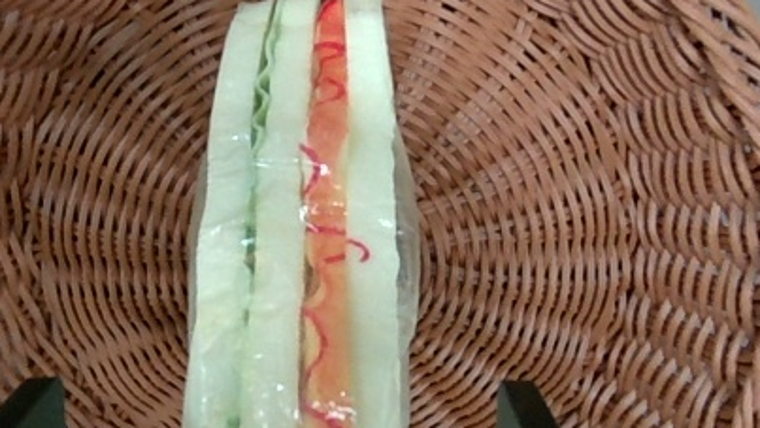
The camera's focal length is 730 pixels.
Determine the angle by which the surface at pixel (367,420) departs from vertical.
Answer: 48 degrees
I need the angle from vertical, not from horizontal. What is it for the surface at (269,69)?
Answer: 43 degrees
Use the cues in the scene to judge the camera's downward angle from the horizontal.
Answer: 72 degrees
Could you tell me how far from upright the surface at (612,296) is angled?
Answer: 88 degrees
